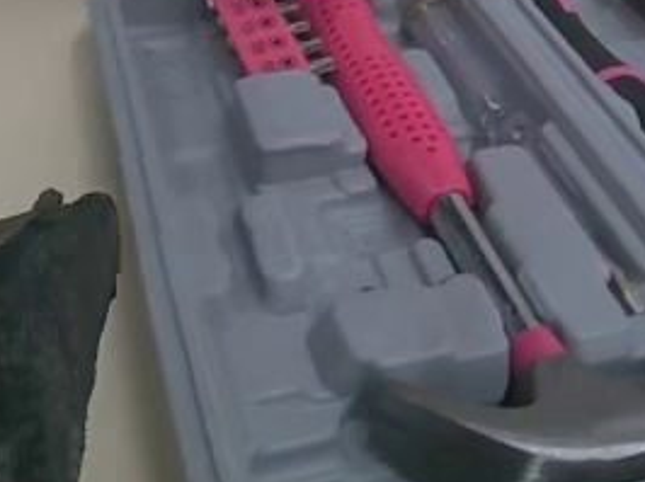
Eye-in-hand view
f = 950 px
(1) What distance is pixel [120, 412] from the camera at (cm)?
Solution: About 19.5 centimetres.
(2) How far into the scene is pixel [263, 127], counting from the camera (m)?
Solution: About 0.235 metres.
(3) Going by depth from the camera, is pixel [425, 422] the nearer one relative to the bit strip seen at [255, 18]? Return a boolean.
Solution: True
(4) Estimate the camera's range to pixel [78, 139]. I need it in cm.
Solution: About 25.5 centimetres.
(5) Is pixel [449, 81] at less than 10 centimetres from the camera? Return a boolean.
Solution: False
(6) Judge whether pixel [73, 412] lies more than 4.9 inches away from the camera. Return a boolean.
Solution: False
